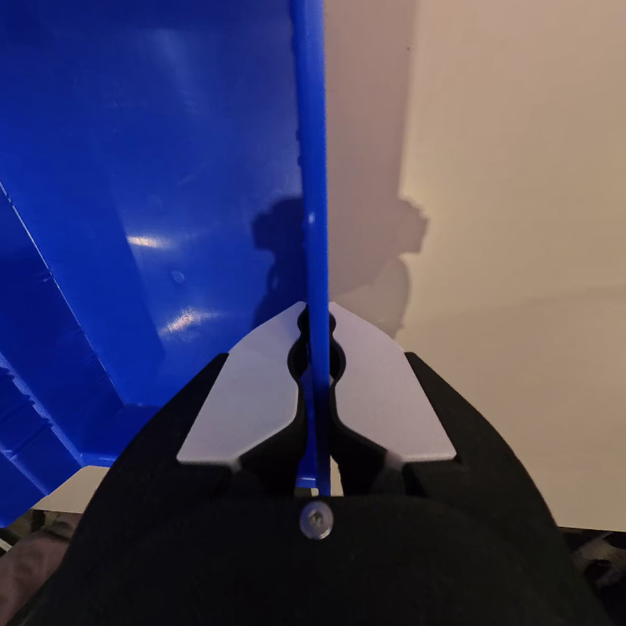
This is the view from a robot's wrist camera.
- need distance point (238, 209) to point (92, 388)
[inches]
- ~7.5 in
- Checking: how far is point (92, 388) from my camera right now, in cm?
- The camera is 22.6 cm from point (92, 388).
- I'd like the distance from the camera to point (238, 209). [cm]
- Looks like 15.7 cm.
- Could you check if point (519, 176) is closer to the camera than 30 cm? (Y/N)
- Y
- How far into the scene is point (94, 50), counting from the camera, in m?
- It's 0.132 m away.
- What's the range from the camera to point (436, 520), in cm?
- Somewhere near 4.8 cm.
